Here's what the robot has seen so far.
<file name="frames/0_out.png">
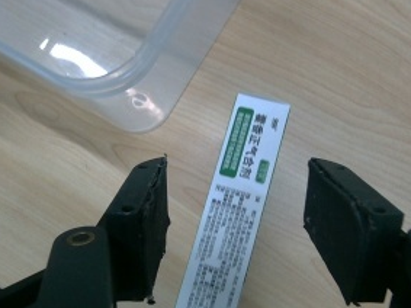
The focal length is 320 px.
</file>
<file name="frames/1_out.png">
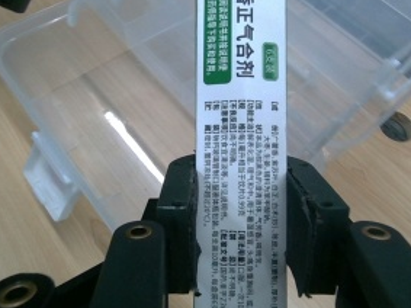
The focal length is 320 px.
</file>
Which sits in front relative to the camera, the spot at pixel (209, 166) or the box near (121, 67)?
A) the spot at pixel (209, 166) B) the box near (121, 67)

A) the spot at pixel (209, 166)

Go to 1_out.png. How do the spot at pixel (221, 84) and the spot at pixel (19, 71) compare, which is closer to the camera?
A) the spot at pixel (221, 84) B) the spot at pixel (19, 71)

A) the spot at pixel (221, 84)

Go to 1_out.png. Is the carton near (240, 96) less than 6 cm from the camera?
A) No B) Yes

A) No

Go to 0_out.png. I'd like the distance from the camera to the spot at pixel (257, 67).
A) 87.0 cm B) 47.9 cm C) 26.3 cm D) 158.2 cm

C) 26.3 cm

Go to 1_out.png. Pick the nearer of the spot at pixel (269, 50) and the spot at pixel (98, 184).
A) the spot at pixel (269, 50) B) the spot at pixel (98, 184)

A) the spot at pixel (269, 50)

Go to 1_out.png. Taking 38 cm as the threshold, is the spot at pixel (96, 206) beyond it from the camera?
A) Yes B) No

B) No

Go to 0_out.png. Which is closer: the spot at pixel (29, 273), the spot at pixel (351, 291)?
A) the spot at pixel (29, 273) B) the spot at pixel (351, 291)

B) the spot at pixel (351, 291)

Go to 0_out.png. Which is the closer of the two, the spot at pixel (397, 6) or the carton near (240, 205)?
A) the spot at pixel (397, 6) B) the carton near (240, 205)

B) the carton near (240, 205)

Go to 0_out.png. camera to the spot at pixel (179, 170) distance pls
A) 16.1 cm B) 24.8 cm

B) 24.8 cm

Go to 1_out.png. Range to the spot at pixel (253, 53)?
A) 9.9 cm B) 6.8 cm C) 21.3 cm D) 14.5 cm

A) 9.9 cm

